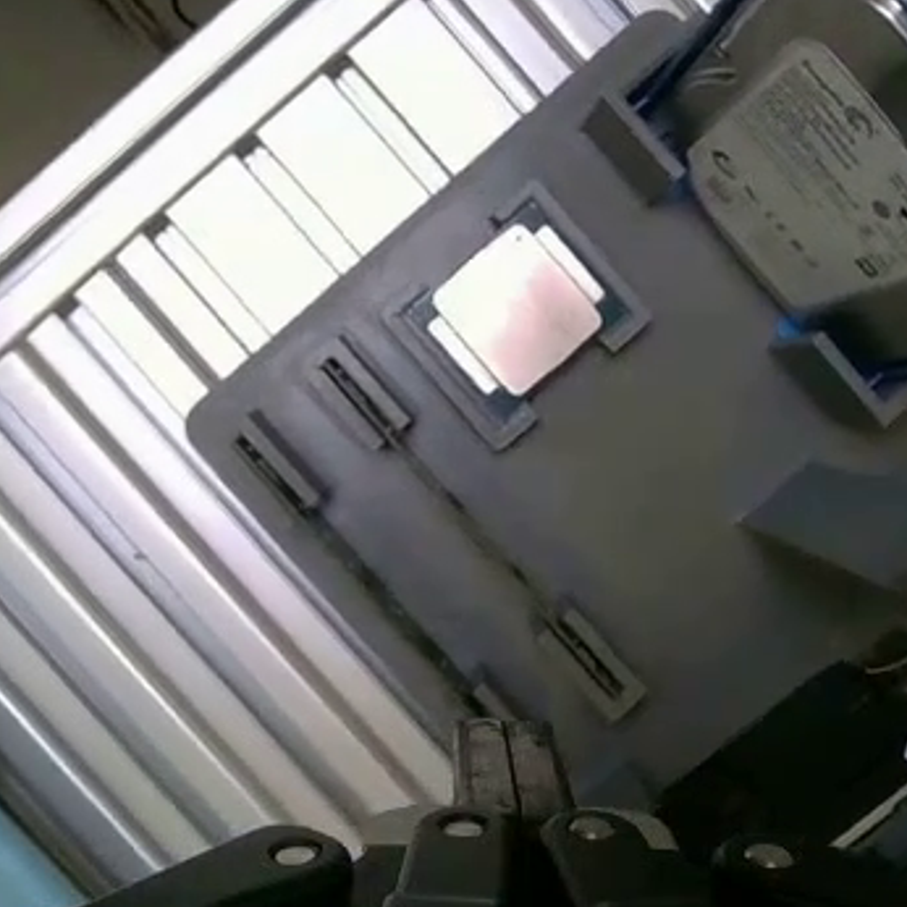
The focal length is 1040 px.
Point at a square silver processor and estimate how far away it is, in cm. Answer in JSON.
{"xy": [517, 310], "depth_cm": 31.8}
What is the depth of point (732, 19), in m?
0.234
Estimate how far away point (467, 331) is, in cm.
31.8
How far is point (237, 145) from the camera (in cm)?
33.8
